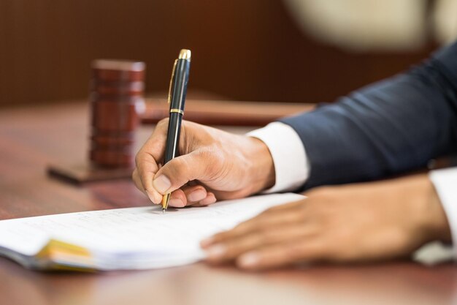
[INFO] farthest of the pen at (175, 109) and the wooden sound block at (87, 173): the wooden sound block
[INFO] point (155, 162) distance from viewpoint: 93.9 centimeters
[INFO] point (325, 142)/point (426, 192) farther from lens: point (325, 142)
